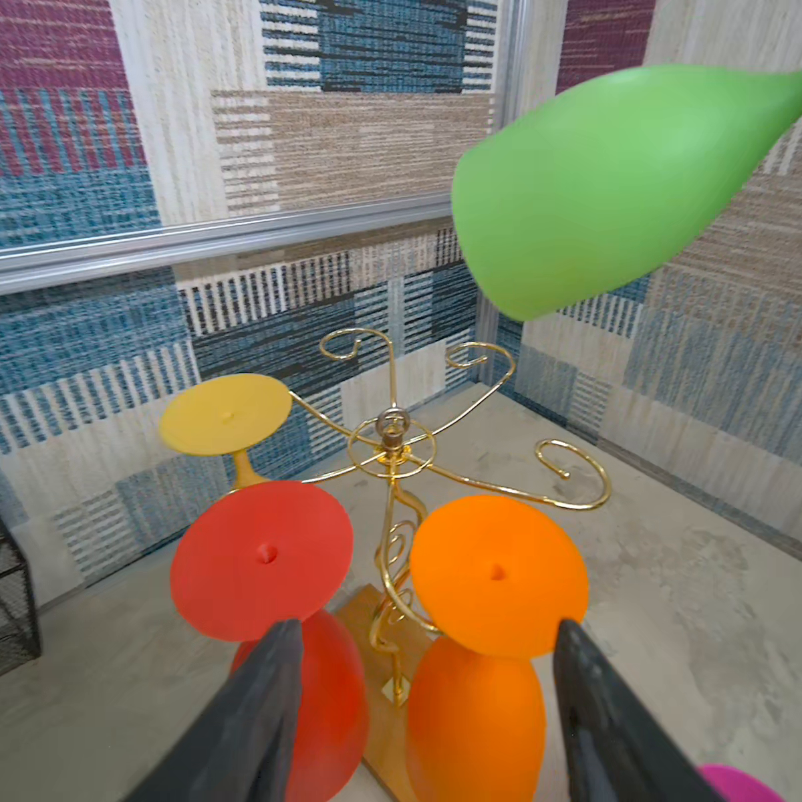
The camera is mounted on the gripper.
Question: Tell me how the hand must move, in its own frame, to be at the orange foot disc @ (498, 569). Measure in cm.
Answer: 3.5 cm to the right, then 6.8 cm down, then 8.1 cm forward.

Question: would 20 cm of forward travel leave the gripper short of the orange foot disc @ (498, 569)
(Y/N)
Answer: N.

